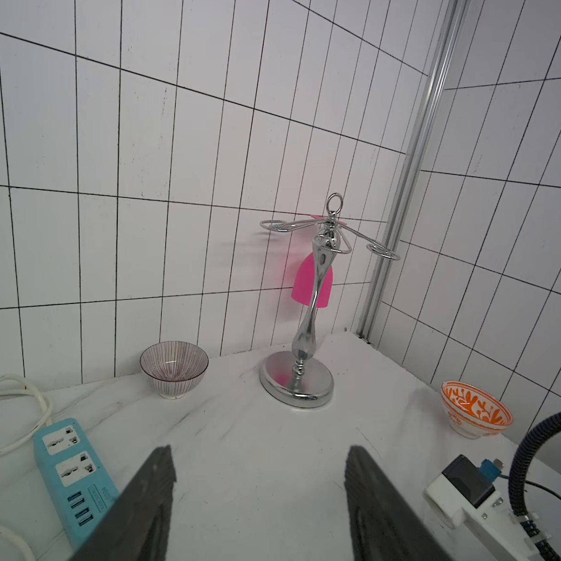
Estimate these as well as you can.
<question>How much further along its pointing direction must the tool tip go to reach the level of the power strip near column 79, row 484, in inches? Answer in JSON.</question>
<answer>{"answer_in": 5.8}</answer>
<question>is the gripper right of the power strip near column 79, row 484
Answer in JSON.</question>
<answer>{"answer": true}</answer>
